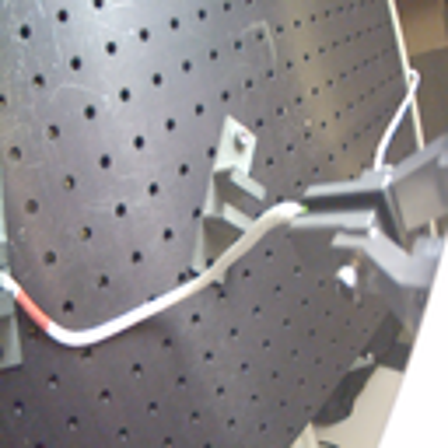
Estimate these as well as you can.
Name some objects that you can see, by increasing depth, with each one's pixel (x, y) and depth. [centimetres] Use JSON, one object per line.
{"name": "gray plastic bracket", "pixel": [8, 323], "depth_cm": 17.9}
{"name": "black perforated metal board", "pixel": [113, 113], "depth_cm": 21.9}
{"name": "gray plastic bracket", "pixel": [222, 218], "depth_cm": 23.8}

